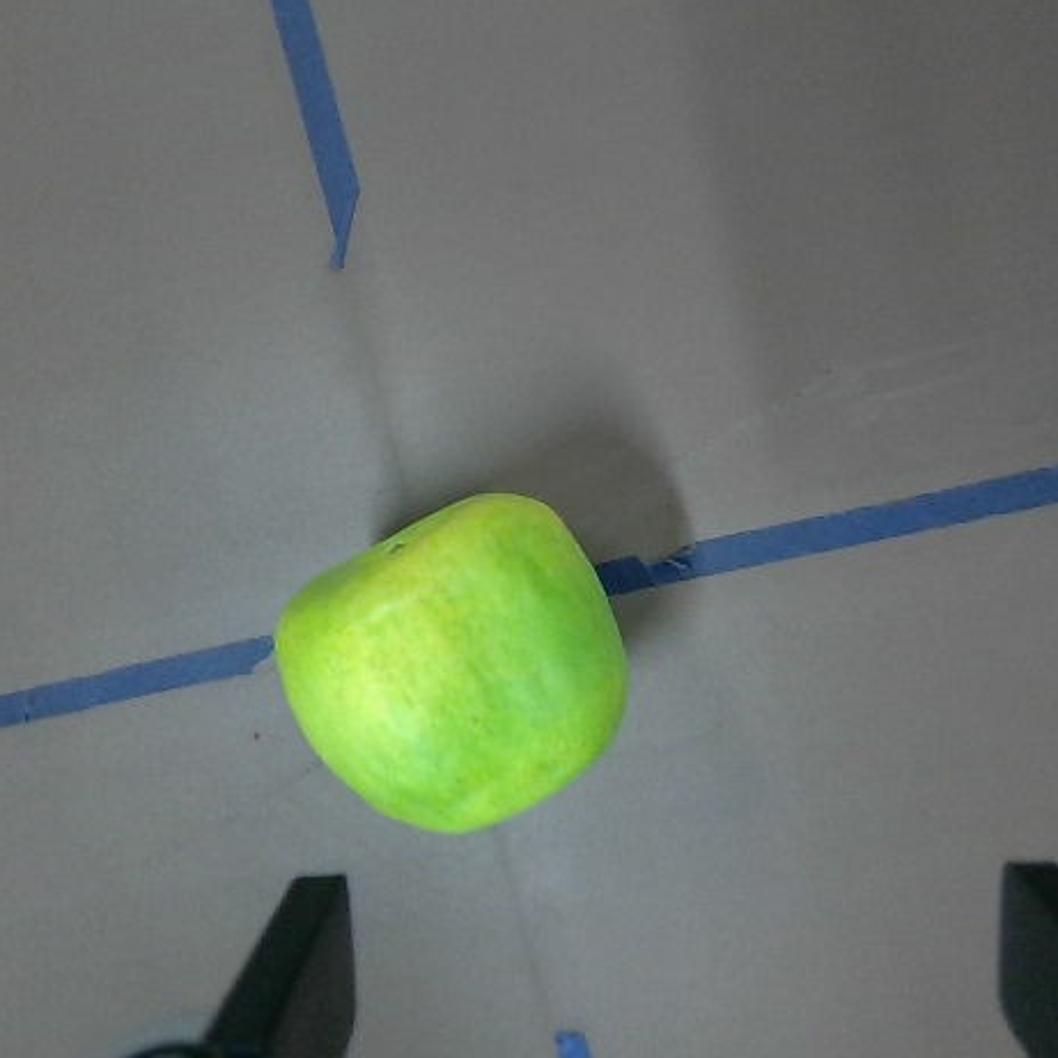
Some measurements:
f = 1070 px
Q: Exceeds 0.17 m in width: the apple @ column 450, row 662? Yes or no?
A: No
